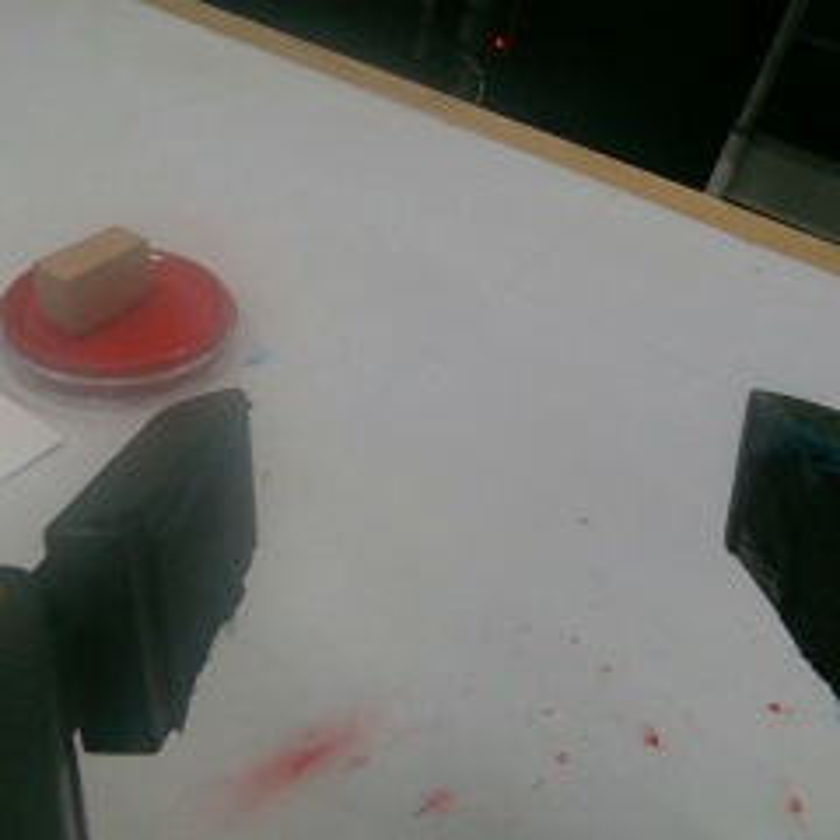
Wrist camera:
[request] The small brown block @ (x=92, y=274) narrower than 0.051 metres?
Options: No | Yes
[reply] Yes
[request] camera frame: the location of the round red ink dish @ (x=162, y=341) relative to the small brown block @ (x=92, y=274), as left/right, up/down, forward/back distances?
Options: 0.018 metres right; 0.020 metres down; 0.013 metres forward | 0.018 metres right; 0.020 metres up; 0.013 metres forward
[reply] 0.018 metres right; 0.020 metres down; 0.013 metres forward
